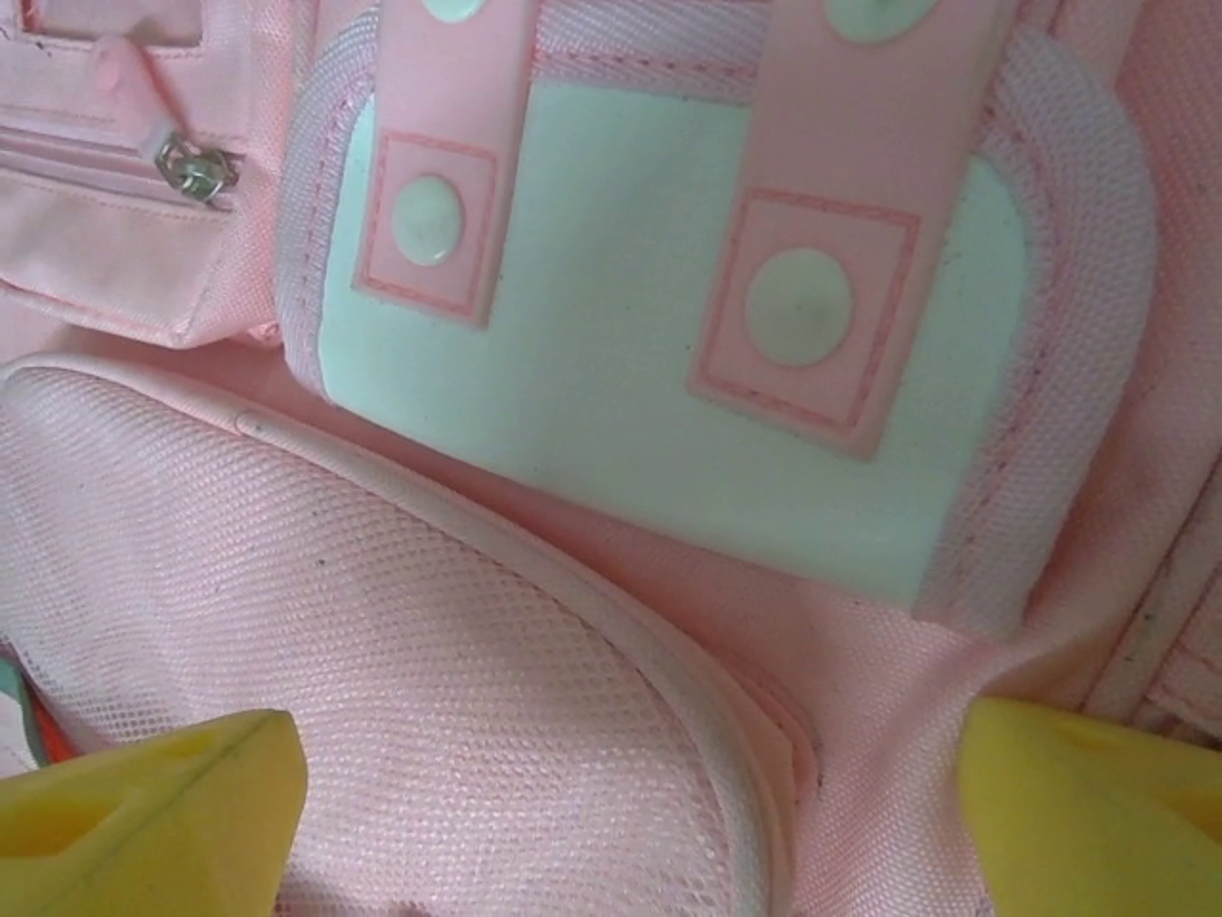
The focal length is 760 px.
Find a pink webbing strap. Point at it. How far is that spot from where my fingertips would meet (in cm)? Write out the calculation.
Where the fingertips would meet: pixel (627, 745), depth ≈ 9.3 cm
Pink webbing strap: pixel (863, 119), depth ≈ 7.4 cm
Ahead = object depth − fingertip depth = 7.4 − 9.3 = -1.9 cm
Right of the fingertips ≈ 2.3 cm
Down from the fingertips ≈ -6.9 cm
Distance = √(ahead² + right² + down²) = √((-1.9)² + 2.3² + (-6.9)²) = 7.5 cm
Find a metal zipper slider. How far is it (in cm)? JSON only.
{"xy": [193, 170], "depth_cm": 12.7}
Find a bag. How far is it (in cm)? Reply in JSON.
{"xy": [881, 430], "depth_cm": 7.9}
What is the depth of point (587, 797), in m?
0.099
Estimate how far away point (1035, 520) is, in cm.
7.6
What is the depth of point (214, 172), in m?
0.127
